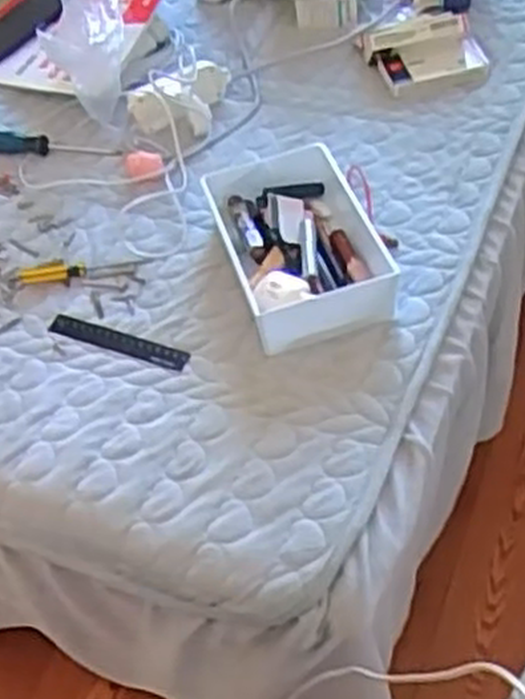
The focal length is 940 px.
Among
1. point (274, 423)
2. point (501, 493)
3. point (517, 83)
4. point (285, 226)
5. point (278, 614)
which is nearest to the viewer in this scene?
point (278, 614)

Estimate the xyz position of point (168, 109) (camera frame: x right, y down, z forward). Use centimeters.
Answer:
(-11.6, -29.6, 113.9)

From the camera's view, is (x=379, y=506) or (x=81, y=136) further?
(x=81, y=136)

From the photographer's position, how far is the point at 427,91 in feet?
3.83

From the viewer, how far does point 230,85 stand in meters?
1.19

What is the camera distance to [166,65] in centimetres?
119.8

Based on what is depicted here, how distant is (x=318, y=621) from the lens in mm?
785

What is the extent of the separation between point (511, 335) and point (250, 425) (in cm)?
38.4

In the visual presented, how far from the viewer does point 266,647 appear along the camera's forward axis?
2.708 feet

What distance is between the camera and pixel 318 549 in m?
0.80

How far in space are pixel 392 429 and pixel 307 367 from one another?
0.10m

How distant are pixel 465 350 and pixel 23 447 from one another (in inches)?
17.12

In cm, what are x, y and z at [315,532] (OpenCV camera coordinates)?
(4.4, 15.3, 80.4)

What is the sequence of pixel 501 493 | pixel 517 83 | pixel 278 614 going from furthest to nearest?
1. pixel 501 493
2. pixel 517 83
3. pixel 278 614

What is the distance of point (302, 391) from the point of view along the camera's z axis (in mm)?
889

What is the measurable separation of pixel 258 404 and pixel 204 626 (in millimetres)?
202

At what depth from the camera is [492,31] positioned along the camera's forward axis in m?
1.22

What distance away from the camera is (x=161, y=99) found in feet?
3.71

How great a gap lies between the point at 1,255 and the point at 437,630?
71.8 cm

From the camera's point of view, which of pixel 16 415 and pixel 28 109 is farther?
pixel 28 109

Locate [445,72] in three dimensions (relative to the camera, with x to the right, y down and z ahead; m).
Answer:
(0.231, -0.348, 1.169)

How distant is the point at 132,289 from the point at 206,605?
0.35 m

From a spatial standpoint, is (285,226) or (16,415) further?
(285,226)
